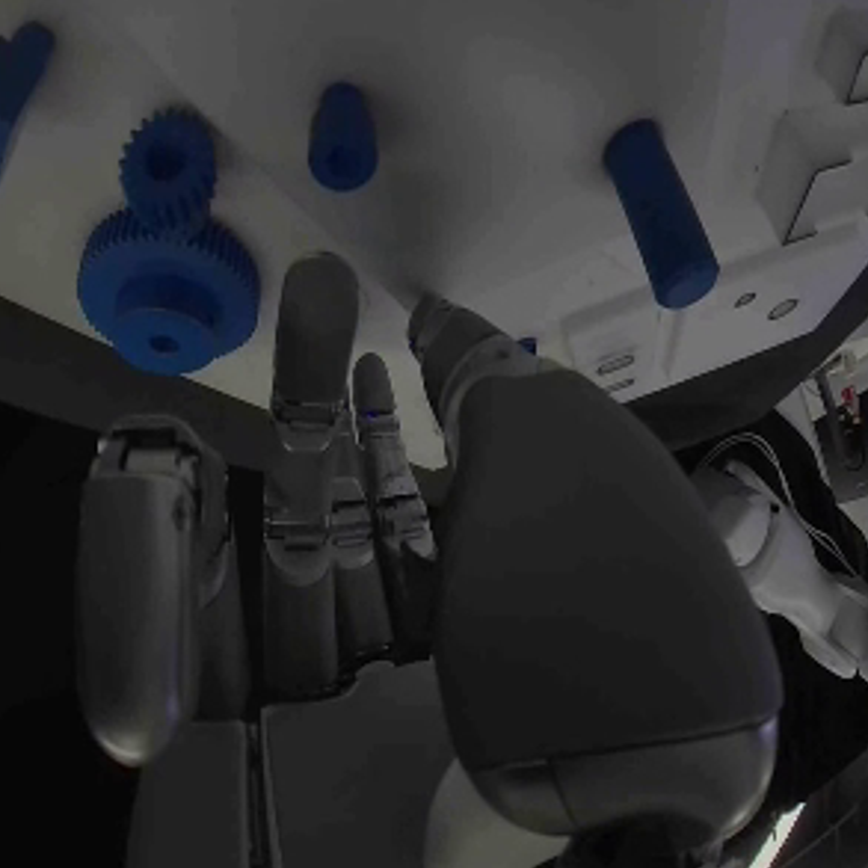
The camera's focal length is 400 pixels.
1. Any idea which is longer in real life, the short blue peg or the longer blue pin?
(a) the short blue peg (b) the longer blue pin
(b)
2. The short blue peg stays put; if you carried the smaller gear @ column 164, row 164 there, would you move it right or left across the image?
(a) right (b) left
(a)
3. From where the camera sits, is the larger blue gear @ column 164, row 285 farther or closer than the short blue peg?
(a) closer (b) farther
(b)
